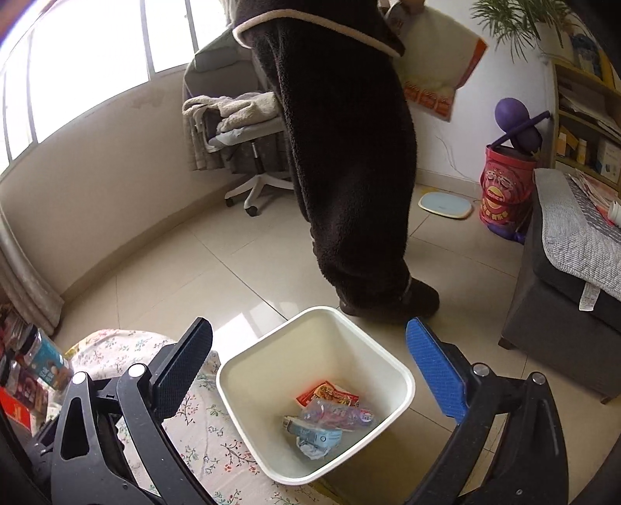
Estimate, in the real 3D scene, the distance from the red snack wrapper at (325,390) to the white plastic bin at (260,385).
About 16.0 centimetres
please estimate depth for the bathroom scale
About 107.3 centimetres
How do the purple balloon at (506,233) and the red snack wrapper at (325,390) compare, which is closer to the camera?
The red snack wrapper
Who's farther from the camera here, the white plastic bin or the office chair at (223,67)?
The office chair
